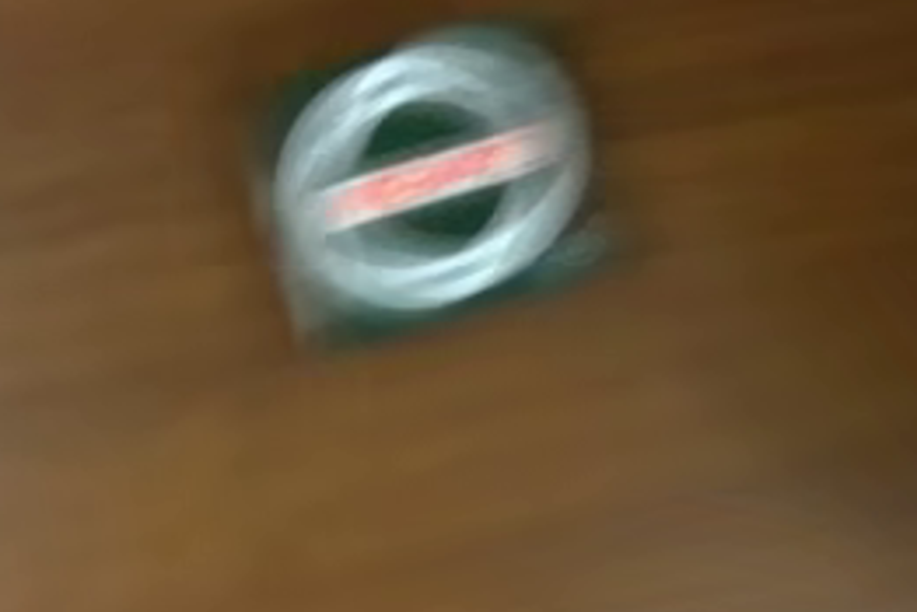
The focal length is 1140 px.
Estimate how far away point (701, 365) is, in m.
0.290
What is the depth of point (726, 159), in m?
0.284
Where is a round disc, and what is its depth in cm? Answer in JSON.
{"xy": [435, 176], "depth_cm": 25.6}
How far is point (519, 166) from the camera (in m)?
0.258
